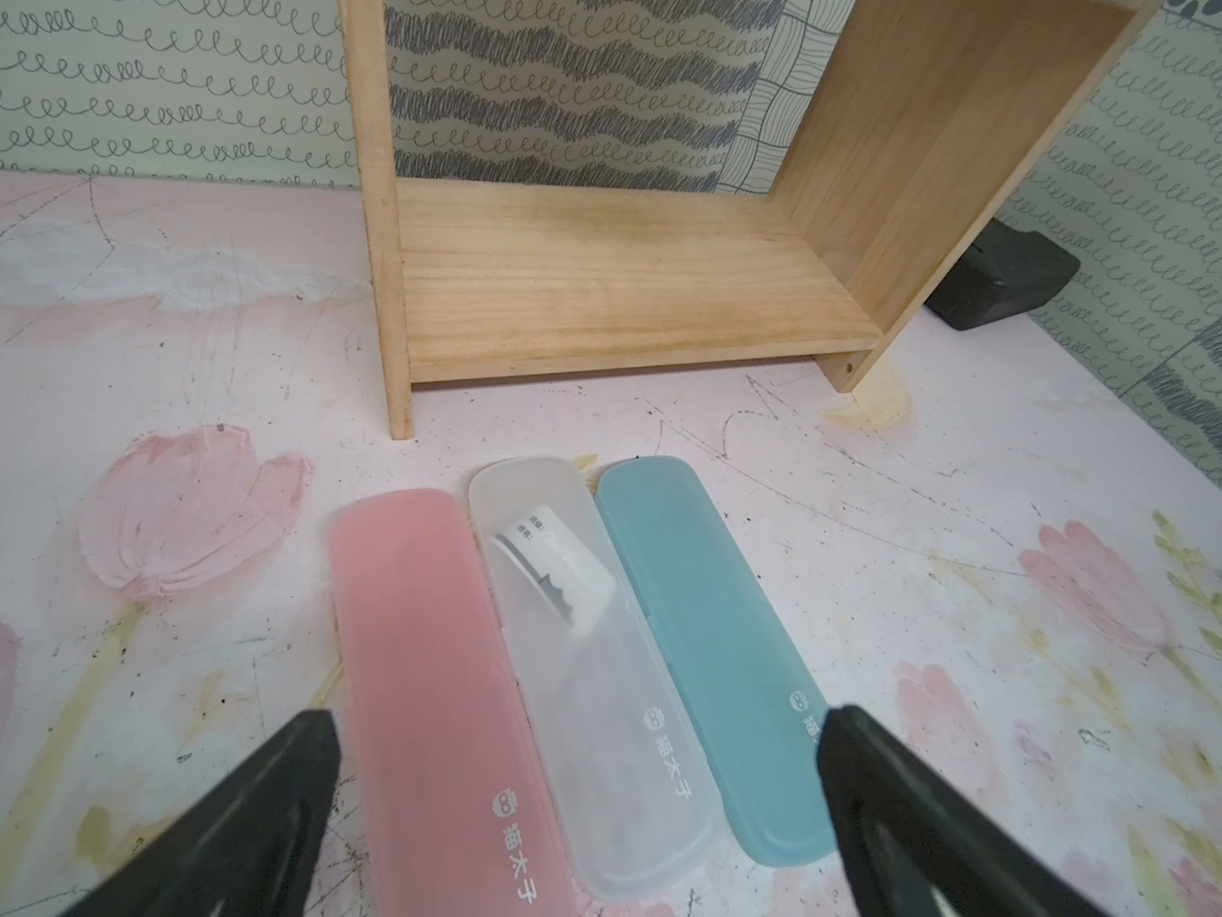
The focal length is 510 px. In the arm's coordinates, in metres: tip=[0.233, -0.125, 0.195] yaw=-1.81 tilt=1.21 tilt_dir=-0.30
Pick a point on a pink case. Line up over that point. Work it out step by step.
Pink case: pixel (438, 737)
Spot straight below the gripper: (512, 849)
Offset right in the picture ~ -0.037 m
Offset up in the picture ~ 0.038 m
Picture right, in the arm's axes = (cos(yaw), sin(yaw)) = (cos(-1.81), sin(-1.81)) = (-0.237, -0.972)
Picture up, in the arm's axes = (-sin(yaw), cos(yaw)) = (0.972, -0.237)
Move = offset right * picture right + offset up * picture up = -0.037 * (-0.237, -0.972) + 0.038 * (0.972, -0.237) = (0.046, 0.027) m
Target = tip + move = (0.233, -0.125) + (0.046, 0.027) = (0.279, -0.098) m
Length of the move = sqrt(0.046**2 + 0.027**2) = 0.053 m
Lined up already (within 0.02 m)? 0.053 >= 0.02, so no
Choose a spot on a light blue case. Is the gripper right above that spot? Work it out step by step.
Light blue case: pixel (743, 679)
Spot straight below the gripper: (512, 849)
Offset right in the picture ~ 0.118 m
Offset up in the picture ~ 0.071 m
Picture right, in the arm's axes = (cos(yaw), sin(yaw)) = (cos(-1.81), sin(-1.81)) = (-0.237, -0.972)
Picture up, in the arm's axes = (-sin(yaw), cos(yaw)) = (0.972, -0.237)
Move = offset right * picture right + offset up * picture up = 0.118 * (-0.237, -0.972) + 0.071 * (0.972, -0.237) = (0.041, -0.132) m
Target = tip + move = (0.233, -0.125) + (0.041, -0.132) = (0.274, -0.257) m
Length of the move = sqrt(0.041**2 + (-0.132)**2) = 0.138 m
Lined up (within 0.02 m)? 0.138 >= 0.02, so no
